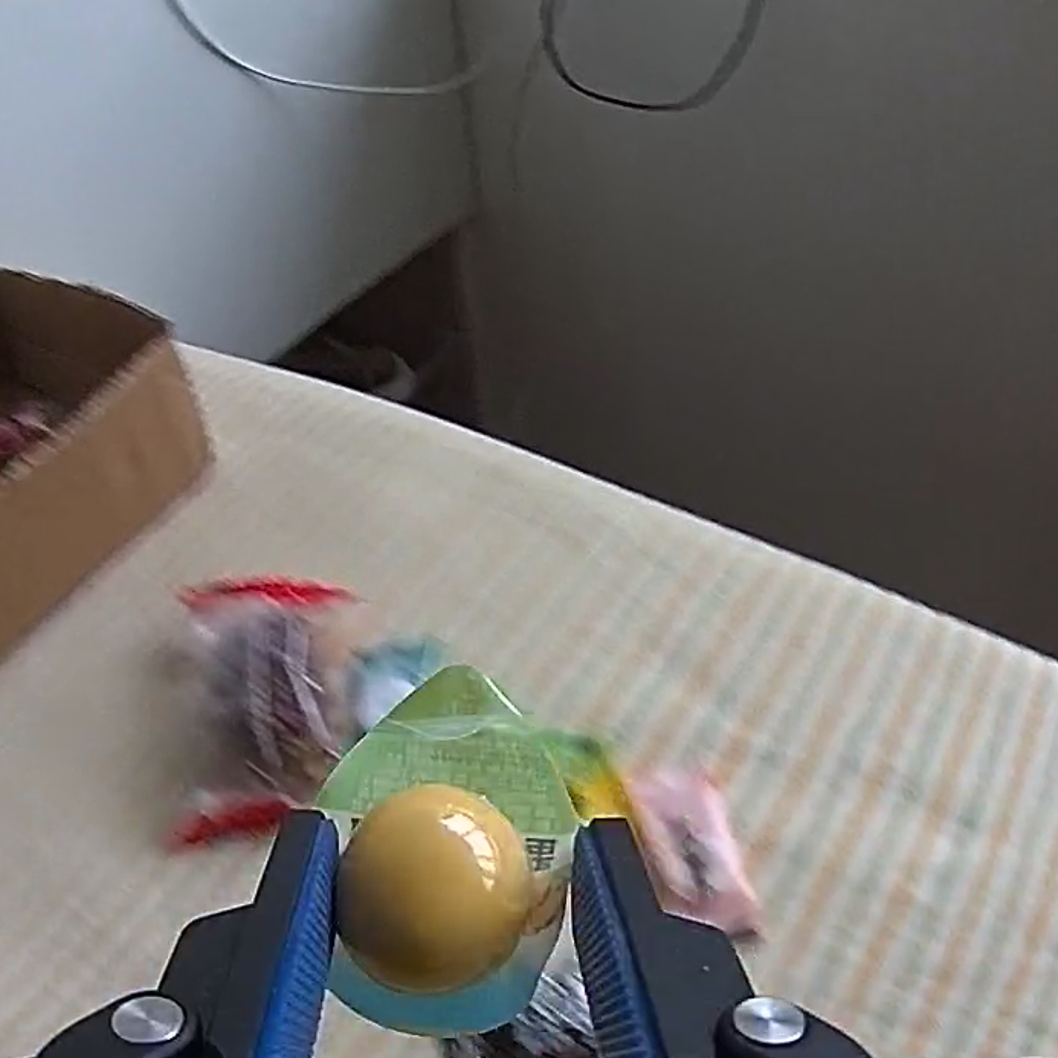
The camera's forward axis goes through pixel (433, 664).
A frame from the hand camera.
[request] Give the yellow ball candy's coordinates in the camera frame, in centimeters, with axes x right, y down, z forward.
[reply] (-0.2, 3.4, 11.0)
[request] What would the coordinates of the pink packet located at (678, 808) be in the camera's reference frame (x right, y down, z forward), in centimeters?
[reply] (5.9, 5.1, 22.9)
